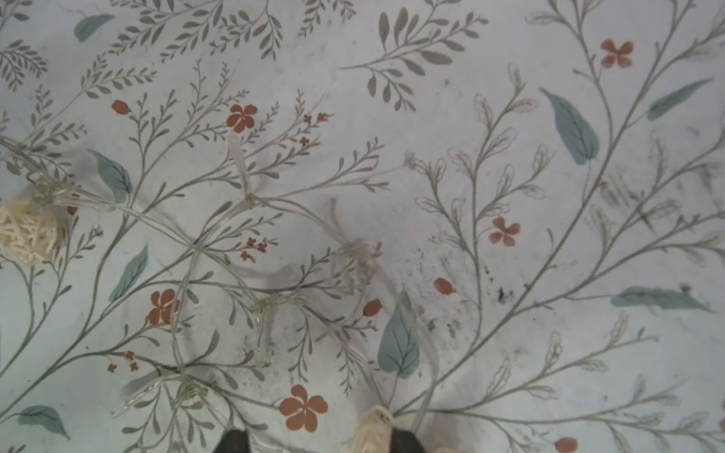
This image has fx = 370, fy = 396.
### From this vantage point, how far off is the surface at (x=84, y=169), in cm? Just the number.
17.1

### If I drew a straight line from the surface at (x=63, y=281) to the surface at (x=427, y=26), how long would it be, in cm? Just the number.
20.7

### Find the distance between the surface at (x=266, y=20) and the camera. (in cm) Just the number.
18.3

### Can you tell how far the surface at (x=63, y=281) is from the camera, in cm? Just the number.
16.1

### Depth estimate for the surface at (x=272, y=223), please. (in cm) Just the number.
16.6

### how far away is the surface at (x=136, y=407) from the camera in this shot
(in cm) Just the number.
15.2

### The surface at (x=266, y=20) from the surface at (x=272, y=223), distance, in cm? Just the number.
9.6

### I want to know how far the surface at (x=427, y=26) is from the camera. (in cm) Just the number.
18.1

